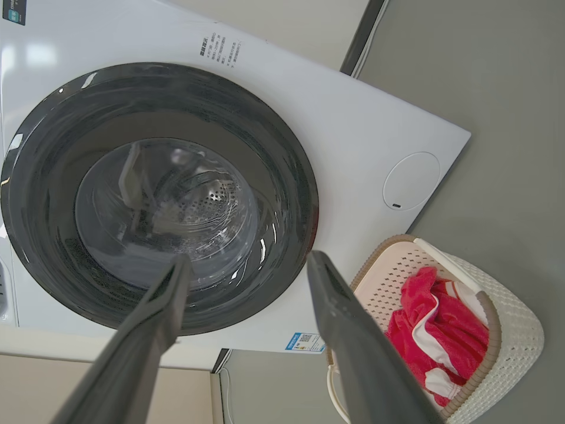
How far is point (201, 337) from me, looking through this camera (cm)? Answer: approximately 62.4 centimeters
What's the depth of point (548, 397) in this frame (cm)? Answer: approximately 39.2 centimeters
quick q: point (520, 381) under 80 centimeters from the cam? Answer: yep
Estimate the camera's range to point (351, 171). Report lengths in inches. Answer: approximately 20.0 inches
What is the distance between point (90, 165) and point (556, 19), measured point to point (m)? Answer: approximately 0.726 meters
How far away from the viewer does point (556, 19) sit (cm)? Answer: approximately 46.0 centimeters
